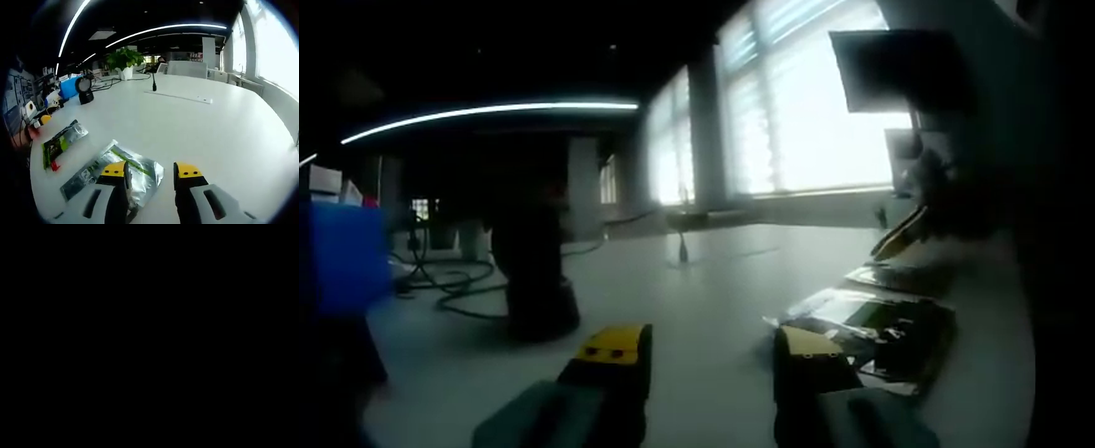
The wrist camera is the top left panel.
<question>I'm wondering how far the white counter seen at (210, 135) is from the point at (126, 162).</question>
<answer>0.174 meters</answer>
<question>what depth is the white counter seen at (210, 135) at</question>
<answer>0.185 meters</answer>
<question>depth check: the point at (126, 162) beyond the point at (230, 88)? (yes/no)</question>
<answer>No</answer>
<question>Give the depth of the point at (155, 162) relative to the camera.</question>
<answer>0.137 meters</answer>
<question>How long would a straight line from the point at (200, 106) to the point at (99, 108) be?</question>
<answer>0.363 meters</answer>
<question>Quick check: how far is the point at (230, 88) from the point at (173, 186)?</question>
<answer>0.725 meters</answer>
